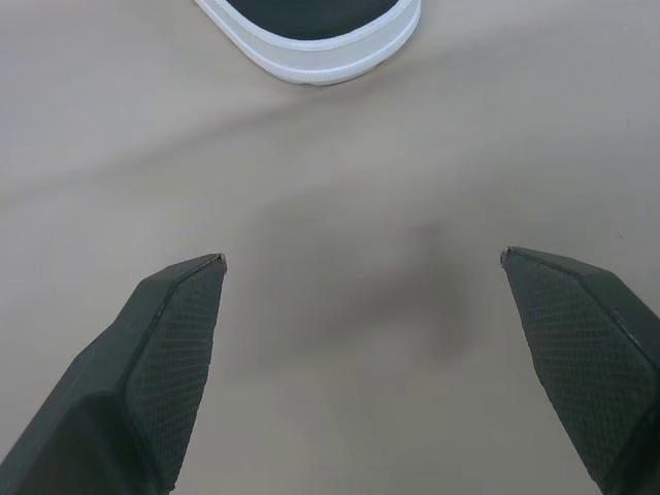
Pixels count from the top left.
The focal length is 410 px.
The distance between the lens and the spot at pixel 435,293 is 13 cm.
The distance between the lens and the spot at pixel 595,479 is 7 cm.
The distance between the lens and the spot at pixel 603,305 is 7 cm.
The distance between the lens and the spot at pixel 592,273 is 7 cm.
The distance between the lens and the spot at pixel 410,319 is 12 cm.
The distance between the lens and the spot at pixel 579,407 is 7 cm.
